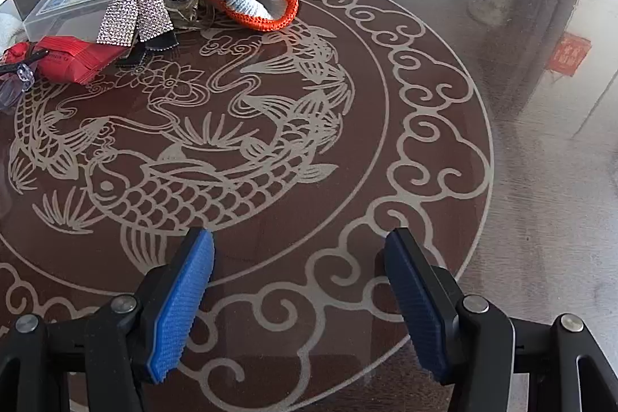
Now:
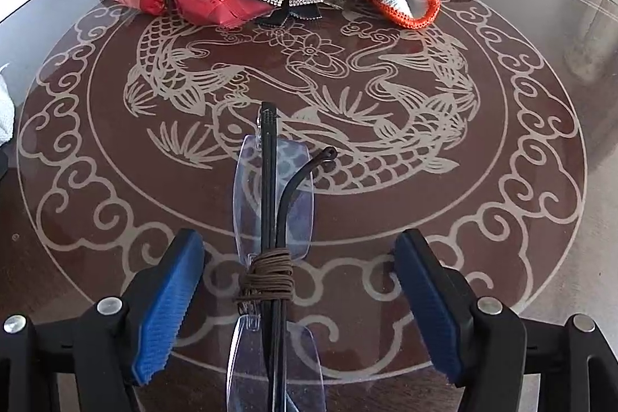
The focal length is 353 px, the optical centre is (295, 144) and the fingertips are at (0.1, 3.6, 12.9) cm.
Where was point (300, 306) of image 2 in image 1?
[199, 353]
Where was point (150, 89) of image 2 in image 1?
[29, 162]
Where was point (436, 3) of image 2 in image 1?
out of view
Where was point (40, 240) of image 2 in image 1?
out of view
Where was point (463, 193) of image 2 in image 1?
[348, 196]
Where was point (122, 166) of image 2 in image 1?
[18, 248]
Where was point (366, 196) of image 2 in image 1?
[242, 225]
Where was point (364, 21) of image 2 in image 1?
[223, 36]
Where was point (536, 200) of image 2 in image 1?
[434, 181]
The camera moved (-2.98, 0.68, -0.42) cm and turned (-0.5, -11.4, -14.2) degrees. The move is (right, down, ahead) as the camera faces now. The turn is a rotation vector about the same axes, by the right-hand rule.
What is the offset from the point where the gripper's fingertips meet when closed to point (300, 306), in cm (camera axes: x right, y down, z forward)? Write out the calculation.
Match in image 1: (199, 353)
Lens distortion: too large to triangulate
Depth by eye ≈ 11.2 cm
Right of the camera ≈ 0.2 cm
Down from the camera ≈ 5.6 cm
From the fingertips = (right, down, depth) − fingertips = (0.2, 5.6, 11.2) − (0.1, 3.6, 12.9) = (0.1, 2.0, -1.7) cm
Is that point where the fingertips would close? maybe
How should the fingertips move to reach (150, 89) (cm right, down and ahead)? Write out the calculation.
Match in image 1: (29, 162)
Lens distortion: too large to triangulate
Depth by eye ≈ 18.1 cm
Right of the camera ≈ -8.0 cm
Down from the camera ≈ -3.0 cm
From the fingertips = (right, down, depth) − fingertips = (-8.0, -3.0, 18.1) − (0.1, 3.6, 12.9) = (-8.1, -6.6, 5.2) cm
Is that point where the fingertips would close? no
